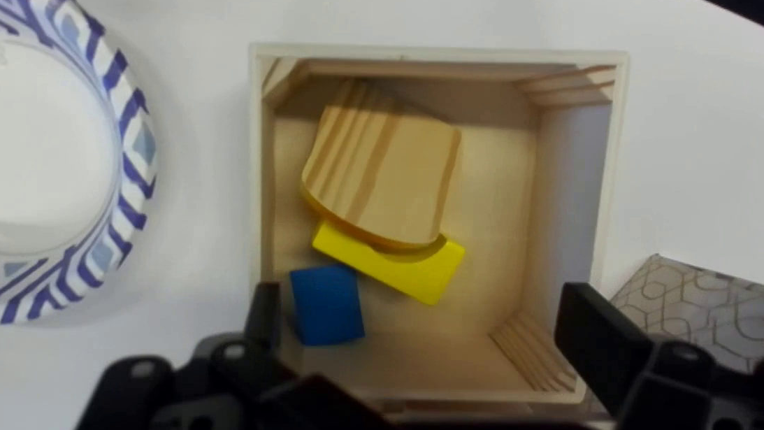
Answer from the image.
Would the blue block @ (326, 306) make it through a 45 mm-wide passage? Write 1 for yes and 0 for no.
1

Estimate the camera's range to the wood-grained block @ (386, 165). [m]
0.212 m, roughly.

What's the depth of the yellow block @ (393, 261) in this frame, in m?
It's 0.217 m away.

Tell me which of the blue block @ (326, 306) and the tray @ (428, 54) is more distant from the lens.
The blue block is farther.

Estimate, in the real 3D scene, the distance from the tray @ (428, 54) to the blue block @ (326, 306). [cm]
Around 11.5 cm.

